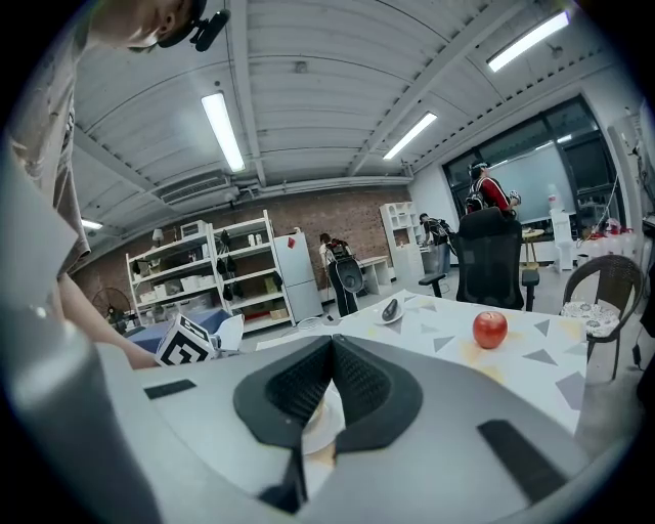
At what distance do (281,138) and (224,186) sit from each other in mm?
1274

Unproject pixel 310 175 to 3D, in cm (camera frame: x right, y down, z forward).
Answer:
(-50.2, -194.9, 327.7)

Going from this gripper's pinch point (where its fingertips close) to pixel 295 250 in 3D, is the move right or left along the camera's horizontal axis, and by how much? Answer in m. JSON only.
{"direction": "left", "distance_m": 0.620}

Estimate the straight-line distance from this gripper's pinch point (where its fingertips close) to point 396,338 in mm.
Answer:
388

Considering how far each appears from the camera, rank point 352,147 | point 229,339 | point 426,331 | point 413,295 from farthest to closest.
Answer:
point 352,147, point 229,339, point 413,295, point 426,331

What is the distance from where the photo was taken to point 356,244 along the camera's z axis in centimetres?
353.3

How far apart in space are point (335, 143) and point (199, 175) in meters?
2.369

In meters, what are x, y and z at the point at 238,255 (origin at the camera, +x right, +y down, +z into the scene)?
(-1.622, -0.086, 2.448)

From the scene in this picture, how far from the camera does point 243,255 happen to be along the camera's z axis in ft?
8.403

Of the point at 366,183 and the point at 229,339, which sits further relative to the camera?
the point at 366,183

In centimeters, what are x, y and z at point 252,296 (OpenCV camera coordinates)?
(-152.4, 68.5, 271.1)

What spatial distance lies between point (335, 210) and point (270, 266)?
1.869 m

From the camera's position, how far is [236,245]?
276.3 cm

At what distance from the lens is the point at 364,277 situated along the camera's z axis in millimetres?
3437

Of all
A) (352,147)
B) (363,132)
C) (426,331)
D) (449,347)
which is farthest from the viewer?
(352,147)

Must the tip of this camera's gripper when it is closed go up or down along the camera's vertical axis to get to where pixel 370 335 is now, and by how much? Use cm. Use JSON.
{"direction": "down", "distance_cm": 18.3}

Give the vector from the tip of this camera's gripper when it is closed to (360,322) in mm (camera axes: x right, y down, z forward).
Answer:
(113, 181, 444)

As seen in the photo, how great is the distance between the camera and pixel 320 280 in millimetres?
3276

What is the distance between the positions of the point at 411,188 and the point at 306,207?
3.120 meters

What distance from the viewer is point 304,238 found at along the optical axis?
261.4 centimetres

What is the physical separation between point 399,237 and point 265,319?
3529mm

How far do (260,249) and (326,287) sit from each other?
1.562 m

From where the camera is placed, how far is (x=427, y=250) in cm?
333.3

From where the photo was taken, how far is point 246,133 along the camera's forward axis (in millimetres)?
1632

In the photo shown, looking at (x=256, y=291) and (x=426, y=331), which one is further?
(x=256, y=291)

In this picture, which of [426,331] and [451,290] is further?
[451,290]

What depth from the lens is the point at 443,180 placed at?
10.160 feet
